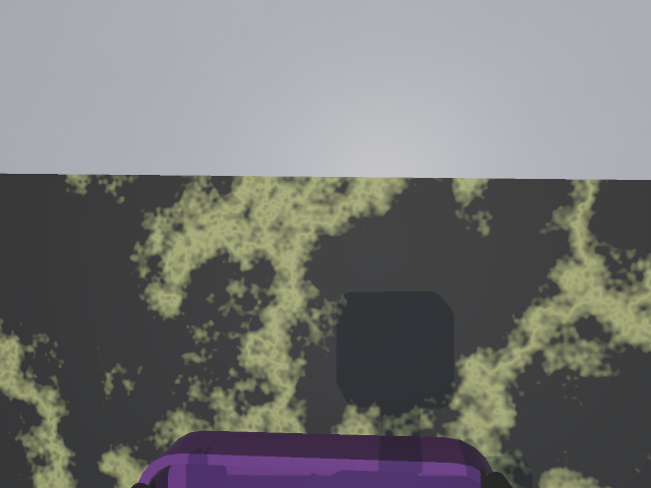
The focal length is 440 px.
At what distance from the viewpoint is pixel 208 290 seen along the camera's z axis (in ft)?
0.68

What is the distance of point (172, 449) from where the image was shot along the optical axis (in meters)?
0.19

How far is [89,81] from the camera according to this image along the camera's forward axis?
0.711 ft

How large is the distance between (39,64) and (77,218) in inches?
3.18

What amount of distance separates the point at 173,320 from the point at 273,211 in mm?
70

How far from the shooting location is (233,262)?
8.07 inches

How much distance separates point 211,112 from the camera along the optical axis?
0.21 metres

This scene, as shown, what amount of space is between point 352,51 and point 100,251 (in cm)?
15.3

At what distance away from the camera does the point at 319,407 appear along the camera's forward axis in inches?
7.82

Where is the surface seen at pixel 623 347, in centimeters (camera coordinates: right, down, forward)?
(12.4, 4.3, 18.2)

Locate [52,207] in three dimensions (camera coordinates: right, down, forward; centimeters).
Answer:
(-13.6, -1.8, 21.8)

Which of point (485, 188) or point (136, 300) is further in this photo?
point (136, 300)

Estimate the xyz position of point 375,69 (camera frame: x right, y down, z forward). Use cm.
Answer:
(2.3, -7.9, 19.8)

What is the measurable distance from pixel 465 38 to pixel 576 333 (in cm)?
13.6

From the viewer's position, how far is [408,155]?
196 mm

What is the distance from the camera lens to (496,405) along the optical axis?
18.9 centimetres

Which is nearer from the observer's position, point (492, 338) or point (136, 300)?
point (492, 338)

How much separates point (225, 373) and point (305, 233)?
0.08m

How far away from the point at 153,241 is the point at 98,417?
0.294 feet

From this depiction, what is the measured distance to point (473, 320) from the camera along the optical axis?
190 mm
